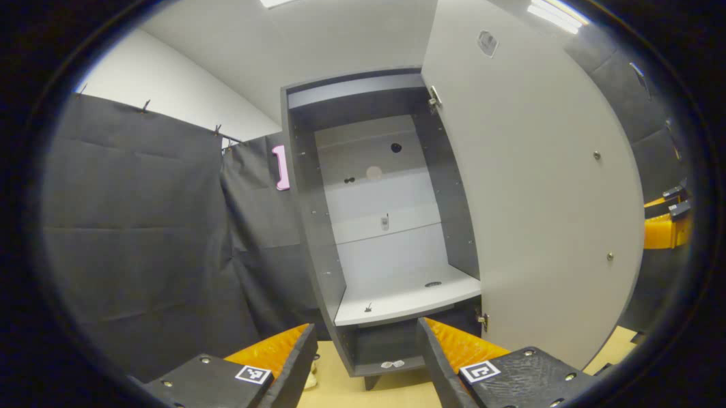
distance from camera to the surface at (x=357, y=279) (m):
0.71
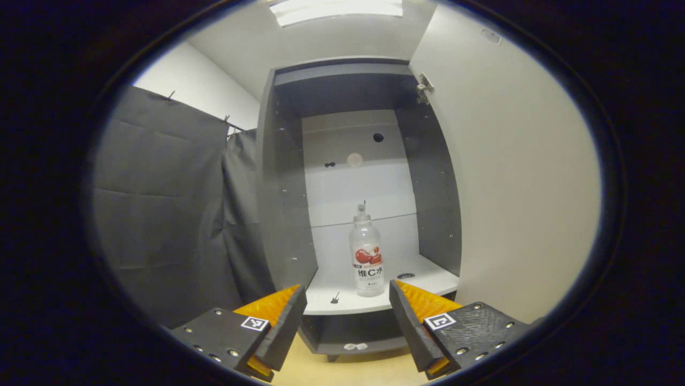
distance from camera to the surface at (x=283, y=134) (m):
0.39
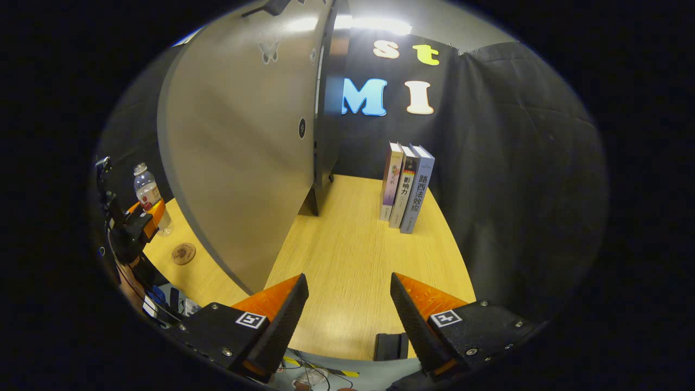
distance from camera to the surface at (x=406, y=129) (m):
0.82
